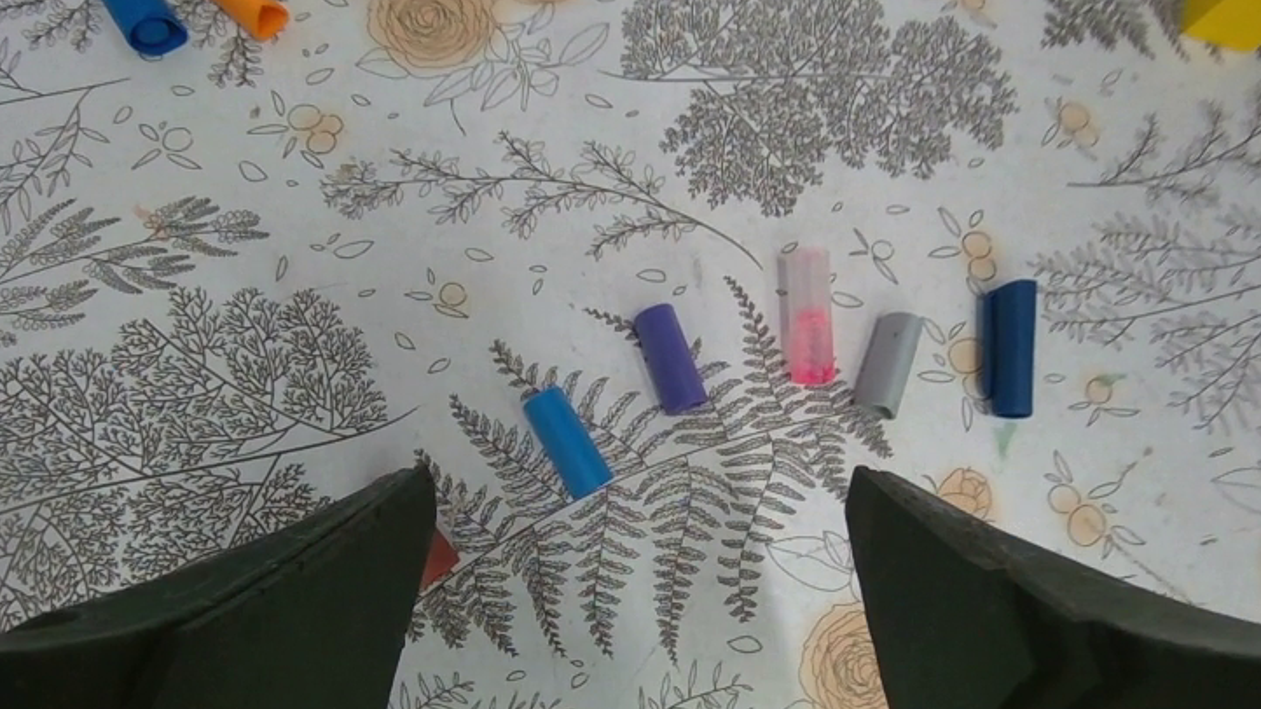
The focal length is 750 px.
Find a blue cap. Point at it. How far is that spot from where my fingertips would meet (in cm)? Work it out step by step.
Where the fingertips would meet: pixel (635, 488), depth ~ 14.9 cm
Blue cap: pixel (568, 446), depth ~ 20.5 cm
Ahead = object depth - fingertip depth = 20.5 - 14.9 = 5.6 cm
Right of the fingertips ~ -1.9 cm
Down from the fingertips ~ -0.4 cm
Total distance = sqrt(ahead**2 + right**2 + down**2) = sqrt(5.6**2 + (-1.9)**2 + (-0.4)**2) = 5.9 cm
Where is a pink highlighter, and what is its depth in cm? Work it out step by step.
Position in the image: (809, 285)
Edge pixels: (804, 248), (812, 384)
Span in pixels = sqrt((812 - 804)**2 + (384 - 248)**2) = 136 px
True span ~ 4.1 cm
Depth = focal length * true span / span in pixels = 750 * 4.1 / 136 = 22.6 cm
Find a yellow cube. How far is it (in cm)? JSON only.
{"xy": [1226, 14], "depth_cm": 24.8}
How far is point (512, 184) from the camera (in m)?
0.228
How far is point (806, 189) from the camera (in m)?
0.236
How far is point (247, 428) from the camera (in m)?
0.207
